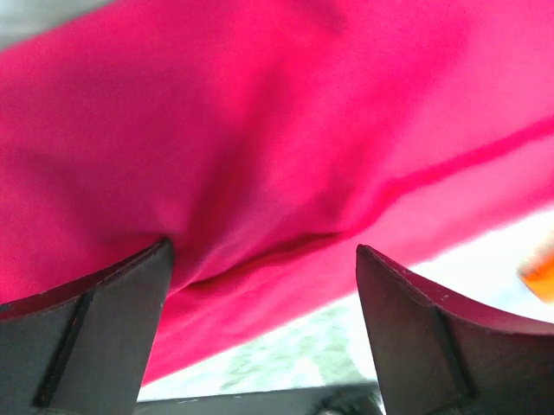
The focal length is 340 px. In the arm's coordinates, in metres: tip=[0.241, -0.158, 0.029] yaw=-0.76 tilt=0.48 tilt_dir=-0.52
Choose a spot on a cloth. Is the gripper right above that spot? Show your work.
Cloth: at (275, 134)
Spot straight below the gripper: (248, 226)
Gap right in the picture ≈ 0.015 m
Gap up in the picture ≈ 0.045 m
Picture right, in the arm's axes = (cos(yaw), sin(yaw)) = (cos(-0.76), sin(-0.76)) = (0.725, -0.689)
Picture up, in the arm's axes = (-sin(yaw), cos(yaw)) = (0.689, 0.725)
Move = gap right × picture right + gap up × picture up = 0.015 × (0.725, -0.689) + 0.045 × (0.689, 0.725) = (0.042, 0.022) m
Target = tip + move = (0.241, -0.158) + (0.042, 0.022) = (0.283, -0.136) m
Distance to move = √(0.042² + 0.022²) = 0.047 m
Lined up (within 0.02 m)? 0.047 ≥ 0.02, so no
